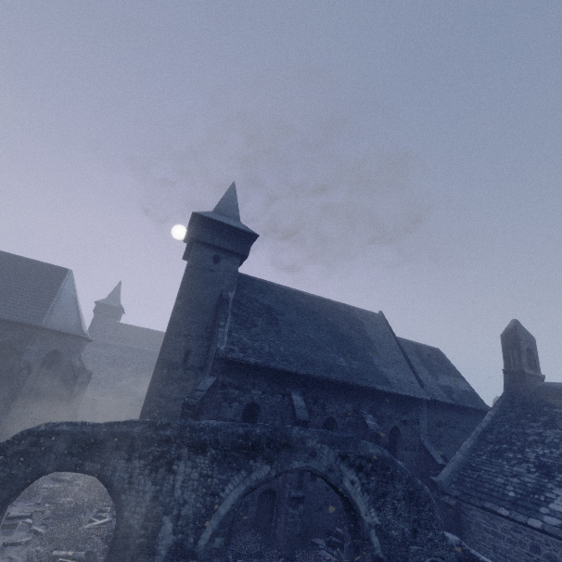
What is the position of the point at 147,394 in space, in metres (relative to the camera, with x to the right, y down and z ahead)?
(-6.60, 5.68, 14.81)

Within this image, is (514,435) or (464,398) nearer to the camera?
(514,435)

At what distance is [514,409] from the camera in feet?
56.1

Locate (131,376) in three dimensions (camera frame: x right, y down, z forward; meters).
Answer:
(-17.18, 11.11, 34.24)

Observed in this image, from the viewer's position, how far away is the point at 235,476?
9.54m

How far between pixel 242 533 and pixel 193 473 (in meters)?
5.62

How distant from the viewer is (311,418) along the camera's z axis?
15.2 meters

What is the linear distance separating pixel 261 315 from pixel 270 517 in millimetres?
9579

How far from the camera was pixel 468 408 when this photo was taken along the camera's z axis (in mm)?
20021

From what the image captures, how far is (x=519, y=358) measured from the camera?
18.6 metres

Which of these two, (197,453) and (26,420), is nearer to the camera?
(197,453)

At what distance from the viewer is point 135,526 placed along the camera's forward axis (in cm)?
835

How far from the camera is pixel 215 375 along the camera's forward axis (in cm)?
1404

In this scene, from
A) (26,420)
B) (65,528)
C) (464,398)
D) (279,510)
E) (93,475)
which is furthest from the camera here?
(464,398)

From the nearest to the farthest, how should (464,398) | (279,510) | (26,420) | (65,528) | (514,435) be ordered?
(65,528) → (279,510) → (514,435) → (26,420) → (464,398)

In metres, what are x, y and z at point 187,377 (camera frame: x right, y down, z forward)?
(-4.92, 5.17, 15.75)

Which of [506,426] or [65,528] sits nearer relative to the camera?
[65,528]

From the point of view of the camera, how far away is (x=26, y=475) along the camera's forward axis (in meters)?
7.98

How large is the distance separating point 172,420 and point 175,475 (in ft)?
20.8

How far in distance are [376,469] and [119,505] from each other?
8.48 metres

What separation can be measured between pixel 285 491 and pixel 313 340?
771cm

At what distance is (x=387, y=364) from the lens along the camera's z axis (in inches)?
757

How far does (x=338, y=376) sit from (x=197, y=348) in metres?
7.83
